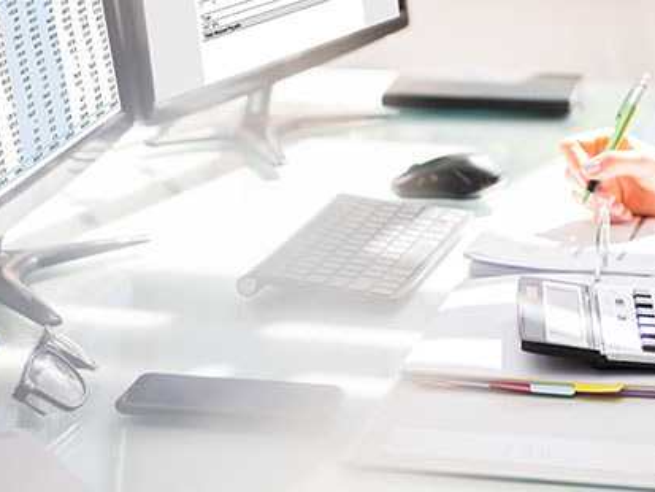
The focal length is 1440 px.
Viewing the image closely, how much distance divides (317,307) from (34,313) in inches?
8.5

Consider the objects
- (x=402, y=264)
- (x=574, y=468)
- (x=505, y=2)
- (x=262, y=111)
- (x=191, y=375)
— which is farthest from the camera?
(x=505, y=2)

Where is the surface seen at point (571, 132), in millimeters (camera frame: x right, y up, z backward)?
(277, 129, -1617)

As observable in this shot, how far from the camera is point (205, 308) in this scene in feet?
3.73

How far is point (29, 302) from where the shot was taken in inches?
44.7

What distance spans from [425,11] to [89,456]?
4.79 ft

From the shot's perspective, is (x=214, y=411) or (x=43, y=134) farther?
(x=43, y=134)

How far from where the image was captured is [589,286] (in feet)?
3.44

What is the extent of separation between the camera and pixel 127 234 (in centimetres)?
131

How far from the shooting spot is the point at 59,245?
1.27 m

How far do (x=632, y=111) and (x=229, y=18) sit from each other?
0.42 m

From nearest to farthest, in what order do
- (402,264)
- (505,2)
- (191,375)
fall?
(191,375)
(402,264)
(505,2)

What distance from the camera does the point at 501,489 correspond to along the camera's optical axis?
828 mm

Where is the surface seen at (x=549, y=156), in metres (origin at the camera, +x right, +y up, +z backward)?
(0.24, 0.10, -1.52)

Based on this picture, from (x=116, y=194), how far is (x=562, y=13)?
3.17 feet

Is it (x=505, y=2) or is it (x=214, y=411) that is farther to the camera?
(x=505, y=2)

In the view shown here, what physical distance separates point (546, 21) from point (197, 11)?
899 mm

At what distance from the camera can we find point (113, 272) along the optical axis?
1222 millimetres

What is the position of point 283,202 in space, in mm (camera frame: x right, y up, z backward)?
(-42, 42, -1392)

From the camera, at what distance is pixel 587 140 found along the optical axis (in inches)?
52.4

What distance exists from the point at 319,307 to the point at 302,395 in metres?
0.17

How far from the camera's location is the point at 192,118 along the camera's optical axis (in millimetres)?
1704

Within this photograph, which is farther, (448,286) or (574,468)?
(448,286)
